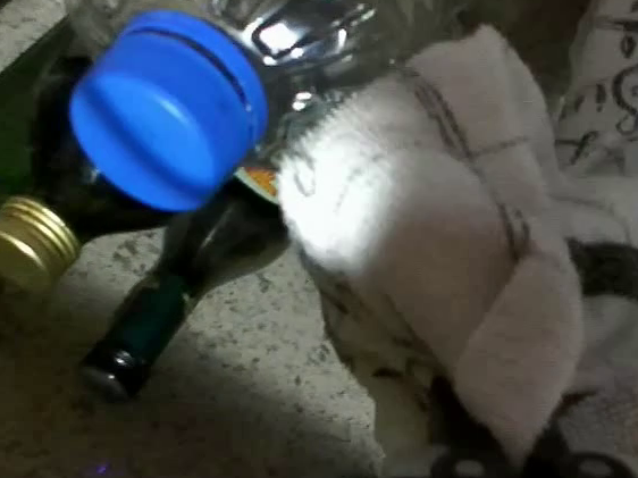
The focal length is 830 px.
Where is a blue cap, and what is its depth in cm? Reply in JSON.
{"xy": [169, 109], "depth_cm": 18.4}
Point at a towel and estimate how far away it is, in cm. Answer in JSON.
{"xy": [450, 202], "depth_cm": 15.2}
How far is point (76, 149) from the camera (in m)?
0.344
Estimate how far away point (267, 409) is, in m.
0.463
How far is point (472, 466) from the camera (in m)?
0.129
